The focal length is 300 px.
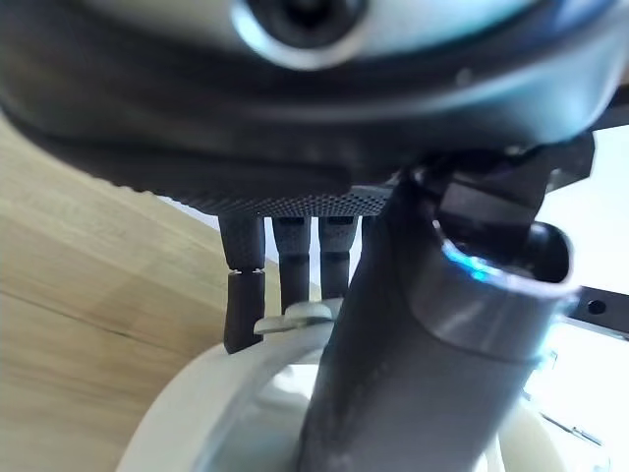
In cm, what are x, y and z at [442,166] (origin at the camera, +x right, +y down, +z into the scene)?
(2.2, -1.5, 5.7)

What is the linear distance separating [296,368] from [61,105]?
0.348ft

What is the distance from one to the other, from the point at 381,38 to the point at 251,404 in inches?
4.44

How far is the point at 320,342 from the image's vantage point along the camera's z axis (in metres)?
0.113

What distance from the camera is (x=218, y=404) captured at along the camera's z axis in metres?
0.099

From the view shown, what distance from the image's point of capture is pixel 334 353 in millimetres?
79

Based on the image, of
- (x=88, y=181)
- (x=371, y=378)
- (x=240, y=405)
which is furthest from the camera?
(x=88, y=181)

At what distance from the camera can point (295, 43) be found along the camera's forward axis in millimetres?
44

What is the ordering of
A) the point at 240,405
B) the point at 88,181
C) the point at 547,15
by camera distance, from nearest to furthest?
the point at 547,15 < the point at 240,405 < the point at 88,181

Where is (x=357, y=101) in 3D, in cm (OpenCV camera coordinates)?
(0.5, -2.4, 4.9)

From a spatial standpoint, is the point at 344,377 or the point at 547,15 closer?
the point at 547,15

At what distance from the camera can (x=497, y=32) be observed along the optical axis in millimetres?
45

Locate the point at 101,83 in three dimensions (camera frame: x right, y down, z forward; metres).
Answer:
(-0.034, -0.025, 0.046)

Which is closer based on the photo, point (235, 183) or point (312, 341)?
point (235, 183)

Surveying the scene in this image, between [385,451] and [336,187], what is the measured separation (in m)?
0.066

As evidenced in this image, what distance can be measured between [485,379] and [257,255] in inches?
3.43

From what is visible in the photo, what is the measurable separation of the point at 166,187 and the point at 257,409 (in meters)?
0.086

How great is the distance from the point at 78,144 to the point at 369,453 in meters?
0.092

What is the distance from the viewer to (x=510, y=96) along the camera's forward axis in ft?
0.159

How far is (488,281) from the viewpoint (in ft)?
0.174

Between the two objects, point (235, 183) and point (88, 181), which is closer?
point (235, 183)

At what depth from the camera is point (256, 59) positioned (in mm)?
45

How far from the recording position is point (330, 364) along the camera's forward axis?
80 millimetres
